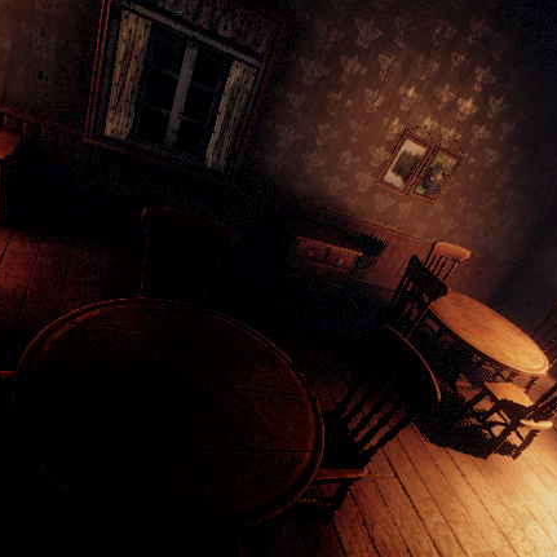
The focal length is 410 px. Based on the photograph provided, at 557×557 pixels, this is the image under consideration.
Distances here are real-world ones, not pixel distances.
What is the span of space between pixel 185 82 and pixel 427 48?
2.60 meters

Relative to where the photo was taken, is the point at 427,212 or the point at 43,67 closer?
the point at 43,67

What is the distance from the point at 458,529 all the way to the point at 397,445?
2.44ft

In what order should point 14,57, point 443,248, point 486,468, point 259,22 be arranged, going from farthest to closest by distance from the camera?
point 443,248 > point 259,22 > point 14,57 > point 486,468

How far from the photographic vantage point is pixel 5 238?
12.2 feet

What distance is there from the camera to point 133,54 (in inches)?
158

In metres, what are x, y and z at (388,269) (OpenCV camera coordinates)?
(1.64, -0.10, 6.26)

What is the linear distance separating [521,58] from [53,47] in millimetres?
4958

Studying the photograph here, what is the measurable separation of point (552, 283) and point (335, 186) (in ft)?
12.9

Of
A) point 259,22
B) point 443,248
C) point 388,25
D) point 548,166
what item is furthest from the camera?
point 548,166

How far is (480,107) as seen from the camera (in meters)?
5.34

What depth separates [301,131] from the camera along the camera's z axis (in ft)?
15.9

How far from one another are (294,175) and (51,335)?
12.4 ft

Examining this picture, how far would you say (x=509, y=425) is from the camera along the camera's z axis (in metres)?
3.52

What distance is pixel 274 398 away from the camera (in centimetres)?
205

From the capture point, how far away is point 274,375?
2.21m

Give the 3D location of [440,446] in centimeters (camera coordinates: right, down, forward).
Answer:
(144, 151, 355)

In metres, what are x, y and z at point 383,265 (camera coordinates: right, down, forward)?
(1.54, -0.15, 6.19)

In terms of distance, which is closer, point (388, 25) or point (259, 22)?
point (259, 22)

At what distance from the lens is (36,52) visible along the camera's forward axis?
152 inches

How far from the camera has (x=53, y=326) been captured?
74.7 inches

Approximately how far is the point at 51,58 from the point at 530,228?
263 inches

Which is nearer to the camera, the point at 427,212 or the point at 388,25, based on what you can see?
the point at 388,25
